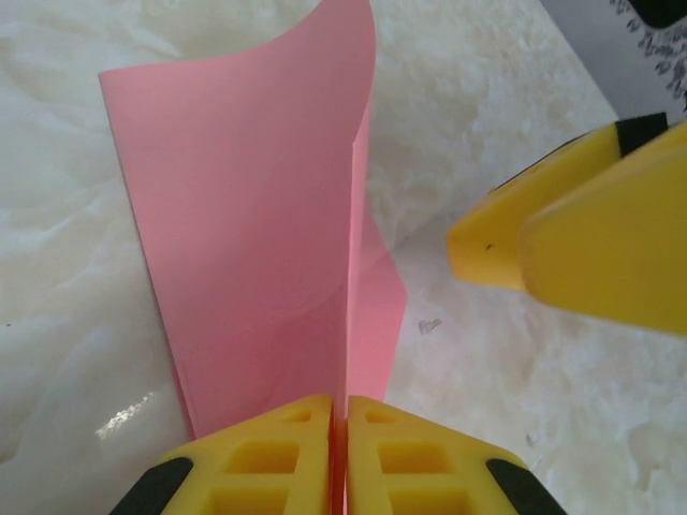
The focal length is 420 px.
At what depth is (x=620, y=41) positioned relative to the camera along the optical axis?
1.555 ft

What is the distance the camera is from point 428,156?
0.724ft

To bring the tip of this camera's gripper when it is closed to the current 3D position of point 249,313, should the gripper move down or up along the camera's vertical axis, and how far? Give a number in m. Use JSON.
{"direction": "up", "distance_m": 0.018}

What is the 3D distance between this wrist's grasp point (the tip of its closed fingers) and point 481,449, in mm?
35

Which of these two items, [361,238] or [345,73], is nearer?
[361,238]

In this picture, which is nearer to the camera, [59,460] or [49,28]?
[59,460]

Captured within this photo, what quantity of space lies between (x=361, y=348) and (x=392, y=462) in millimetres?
80

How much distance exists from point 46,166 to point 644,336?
13.75 inches

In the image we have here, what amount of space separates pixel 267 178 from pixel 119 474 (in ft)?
0.34

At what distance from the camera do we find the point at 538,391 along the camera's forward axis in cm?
19.9

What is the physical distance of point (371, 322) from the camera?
158 millimetres

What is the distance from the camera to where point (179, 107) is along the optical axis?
14.6 centimetres

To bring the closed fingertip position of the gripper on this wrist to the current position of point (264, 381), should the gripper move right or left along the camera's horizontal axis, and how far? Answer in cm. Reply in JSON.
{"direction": "left", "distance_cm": 2.2}

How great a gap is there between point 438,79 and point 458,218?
0.10m

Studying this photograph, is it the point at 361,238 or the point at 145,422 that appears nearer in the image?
the point at 145,422

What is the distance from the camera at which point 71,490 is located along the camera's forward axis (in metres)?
0.09

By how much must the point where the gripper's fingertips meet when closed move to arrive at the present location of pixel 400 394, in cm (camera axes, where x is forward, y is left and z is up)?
(5.9, -2.3, -1.4)

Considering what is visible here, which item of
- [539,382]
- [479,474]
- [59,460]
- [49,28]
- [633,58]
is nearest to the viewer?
[479,474]

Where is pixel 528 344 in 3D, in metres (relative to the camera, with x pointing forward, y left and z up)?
(0.209, -0.095, -0.042)

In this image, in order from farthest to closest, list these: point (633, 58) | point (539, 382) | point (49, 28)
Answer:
point (633, 58), point (539, 382), point (49, 28)

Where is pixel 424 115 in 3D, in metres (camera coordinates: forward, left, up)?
(0.233, -0.049, 0.081)

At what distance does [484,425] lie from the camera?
0.17 metres

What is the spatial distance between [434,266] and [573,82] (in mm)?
348

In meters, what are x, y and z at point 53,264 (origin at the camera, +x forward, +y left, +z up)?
(0.107, 0.072, -0.001)

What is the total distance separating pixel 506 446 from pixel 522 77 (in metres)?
0.29

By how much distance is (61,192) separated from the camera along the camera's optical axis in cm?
11.4

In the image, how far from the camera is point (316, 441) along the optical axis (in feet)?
0.23
